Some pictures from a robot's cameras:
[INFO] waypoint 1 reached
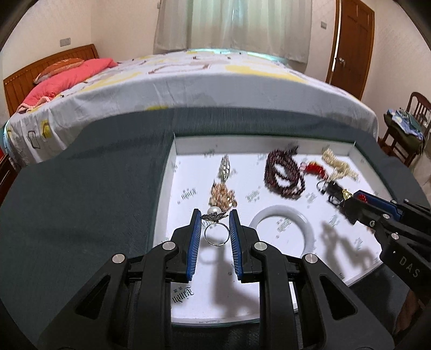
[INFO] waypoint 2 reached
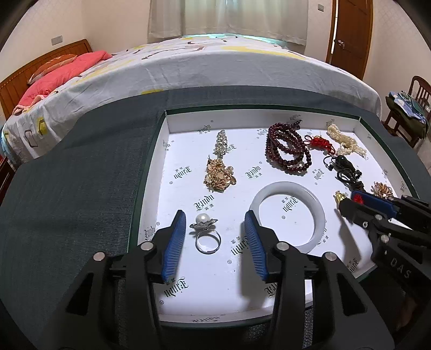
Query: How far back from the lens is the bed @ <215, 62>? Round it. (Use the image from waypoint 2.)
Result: 35 cm
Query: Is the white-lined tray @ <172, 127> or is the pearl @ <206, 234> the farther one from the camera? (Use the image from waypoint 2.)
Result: The white-lined tray
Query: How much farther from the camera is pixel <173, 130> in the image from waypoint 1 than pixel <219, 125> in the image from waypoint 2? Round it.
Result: 10 cm
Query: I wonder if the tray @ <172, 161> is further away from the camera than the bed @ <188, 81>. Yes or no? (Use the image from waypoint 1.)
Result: No
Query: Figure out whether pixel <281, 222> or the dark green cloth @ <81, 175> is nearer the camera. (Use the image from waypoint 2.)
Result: Pixel <281, 222>
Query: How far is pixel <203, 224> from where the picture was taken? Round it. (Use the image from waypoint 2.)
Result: 12 cm
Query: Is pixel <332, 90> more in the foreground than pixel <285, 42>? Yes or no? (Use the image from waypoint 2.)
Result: Yes
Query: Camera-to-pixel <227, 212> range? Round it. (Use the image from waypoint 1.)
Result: 17 cm
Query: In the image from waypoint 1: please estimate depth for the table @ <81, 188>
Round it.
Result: 18 cm
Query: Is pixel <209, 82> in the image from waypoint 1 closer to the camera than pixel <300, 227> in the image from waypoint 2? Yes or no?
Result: No
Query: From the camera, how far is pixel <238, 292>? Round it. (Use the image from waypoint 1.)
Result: 11 cm
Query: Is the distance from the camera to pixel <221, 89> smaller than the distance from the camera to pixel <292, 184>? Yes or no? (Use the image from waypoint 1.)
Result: No
